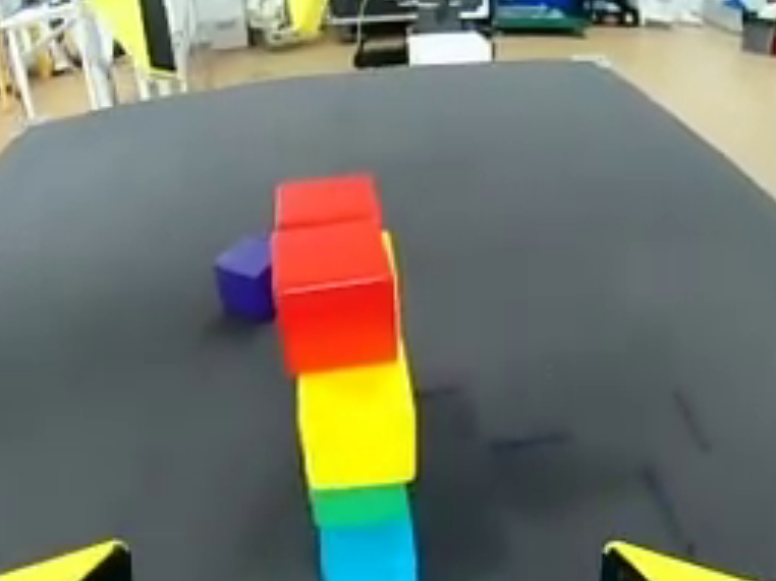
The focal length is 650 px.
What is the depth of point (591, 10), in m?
3.84
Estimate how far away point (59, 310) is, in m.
0.36
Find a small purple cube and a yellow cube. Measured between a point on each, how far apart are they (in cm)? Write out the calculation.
Small purple cube: pixel (242, 273), depth: about 32.5 cm
Yellow cube: pixel (352, 411), depth: about 16.5 cm
Offset across the image: about 8.1 cm
Depth offset = 32.5 - 16.5 = 16.0 cm
Straight-line distance = sqrt(offset across the image^2 + depth offset^2) = sqrt(8.1^2 + 16.0^2) = 17.9 cm
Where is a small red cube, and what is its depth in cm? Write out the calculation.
Position in the image: (331, 270)
Edges: (327, 228), (344, 367)
Span in the image = sqrt((344 - 327)^2 + (367 - 228)^2) = 140 px
Physical span: about 3.8 cm
Depth = focal length * physical span / span in the image = 650 * 3.8 / 140 = 17.6 cm
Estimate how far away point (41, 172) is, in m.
0.53
